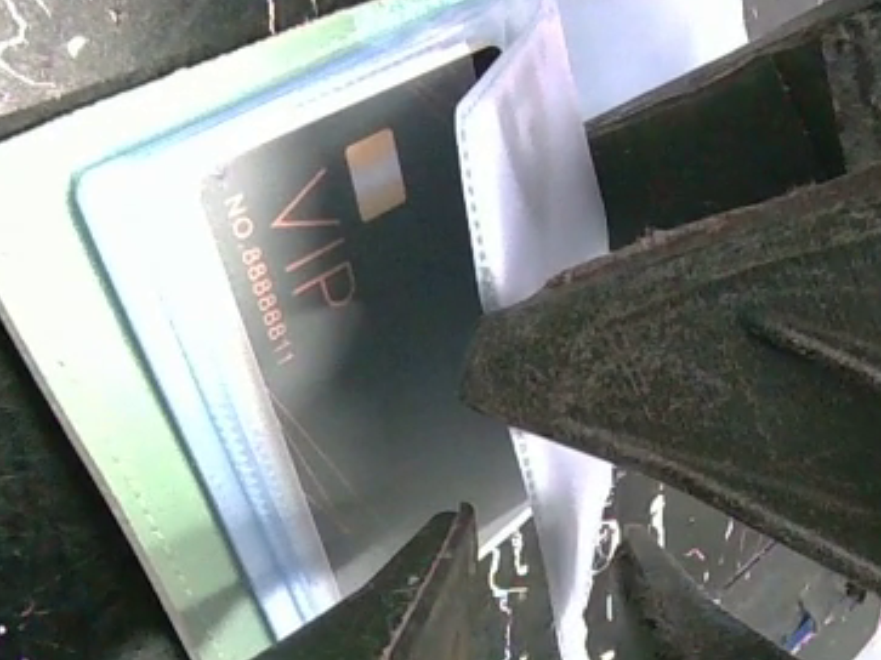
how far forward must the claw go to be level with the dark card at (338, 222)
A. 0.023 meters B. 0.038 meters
A.
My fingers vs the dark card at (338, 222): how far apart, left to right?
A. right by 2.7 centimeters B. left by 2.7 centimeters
B.
